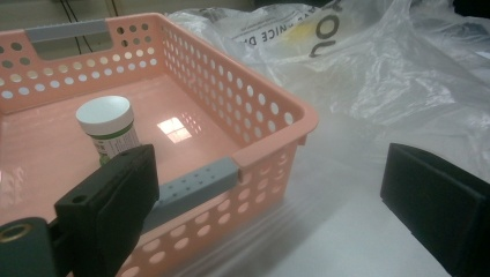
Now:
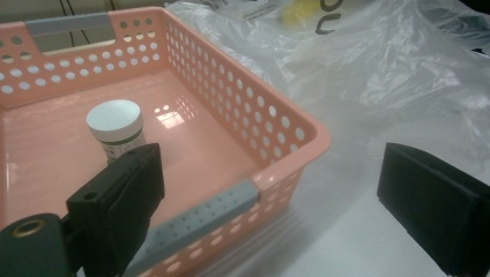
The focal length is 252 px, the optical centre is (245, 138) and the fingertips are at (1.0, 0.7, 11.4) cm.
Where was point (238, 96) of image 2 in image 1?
[229, 89]
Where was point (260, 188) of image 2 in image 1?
[240, 164]
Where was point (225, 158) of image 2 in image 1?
[219, 154]
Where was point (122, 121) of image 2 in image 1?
[112, 114]
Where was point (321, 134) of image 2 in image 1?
[309, 114]
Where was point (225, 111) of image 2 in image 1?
[219, 107]
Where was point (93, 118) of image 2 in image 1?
[82, 112]
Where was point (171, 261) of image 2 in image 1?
[154, 249]
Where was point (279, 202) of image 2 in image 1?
[271, 192]
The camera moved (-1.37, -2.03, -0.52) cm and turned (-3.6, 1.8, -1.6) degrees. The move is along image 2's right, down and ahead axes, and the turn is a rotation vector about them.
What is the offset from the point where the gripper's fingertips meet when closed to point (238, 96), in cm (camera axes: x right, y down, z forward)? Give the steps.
Match in image 1: (229, 89)
Lens distortion: small
Without the rotation = (229, 89) rotated by (3.6, -1.8, 1.6) degrees = (222, 72)
Shift in y = 72 - 96 = -24 px
Pixels from centre = 72 - 138 = -66 px
Depth = (focal length × move down - pixels from centre × move ahead) / shift = (252 × (-2.03) - (-66) × (-0.52)) / (-24) = (-511.56 - 34.32) / (-24) = -545.88 / (-24) = 22.7 cm
Right of the camera = (x - centre x) × depth / focal length = (238 - 245) × 22.7 / 252 = -0.6 cm
Down from the camera = (y - centre y) × depth / focal length = (96 - 138) × 22.7 / 252 = -3.8 cm
From the fingertips = (right, down, depth) - fingertips = (-0.6, -3.8, 22.7) - (1.0, 0.7, 11.4) = (-1.6, -4.5, 11.3) cm
Between the fingers? no
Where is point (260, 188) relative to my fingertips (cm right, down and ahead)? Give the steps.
Match in image 1: (240, 164)
Lens distortion: small
Without the rotation = (240, 164) rotated by (3.6, -1.8, 1.6) degrees = (232, 148)
Shift in y = 148 - 188 = -40 px
Pixels from centre = 148 - 138 = 10 px
Depth = (focal length × move down - pixels from centre × move ahead) / shift = (252 × (-2.03) - 10 × (-0.52)) / (-40) = (-511.56 - (-5.2)) / (-40) = -506.36 / (-40) = 12.7 cm
Right of the camera = (x - centre x) × depth / focal length = (260 - 245) × 12.7 / 252 = 0.8 cm
Down from the camera = (y - centre y) × depth / focal length = (188 - 138) × 12.7 / 252 = 2.5 cm
From the fingertips = (right, down, depth) - fingertips = (0.8, 2.5, 12.7) - (1.0, 0.7, 11.4) = (-0.2, 1.8, 1.3) cm
Between the fingers? no
